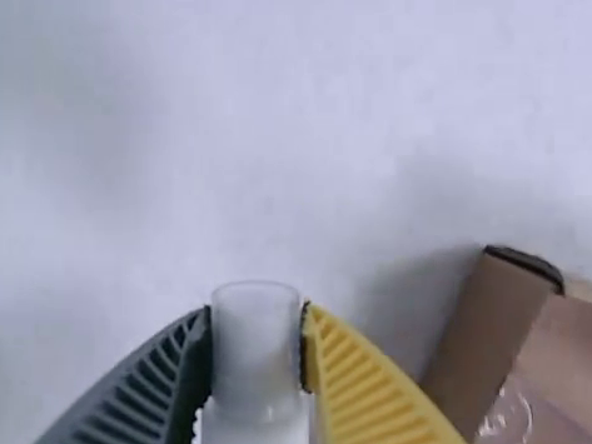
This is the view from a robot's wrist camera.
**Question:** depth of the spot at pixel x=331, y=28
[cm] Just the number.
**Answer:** 20.3

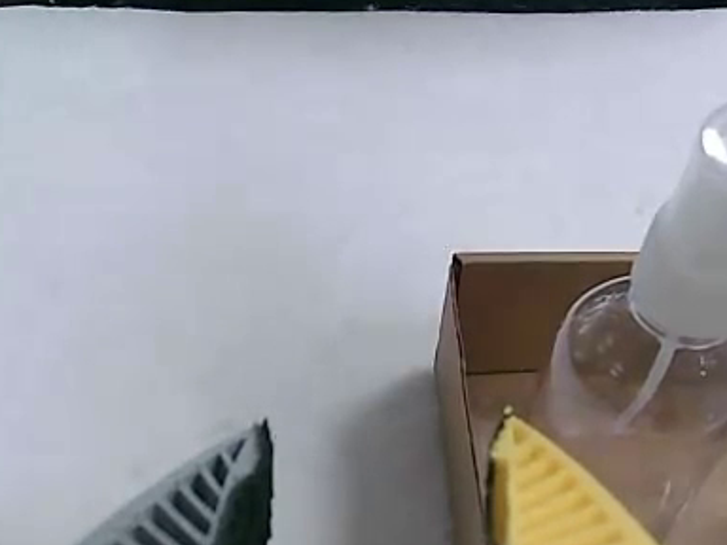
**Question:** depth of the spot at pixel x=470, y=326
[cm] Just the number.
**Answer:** 28.1

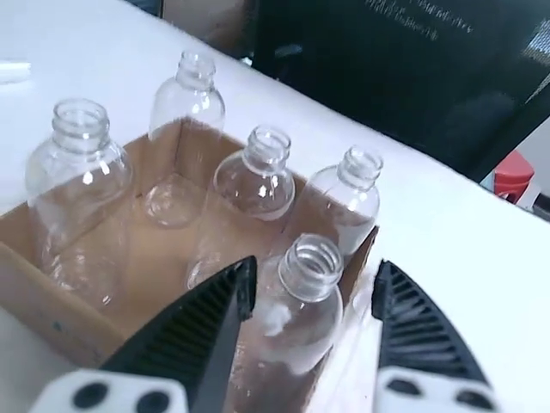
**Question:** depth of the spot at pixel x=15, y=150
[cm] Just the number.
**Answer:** 27.2

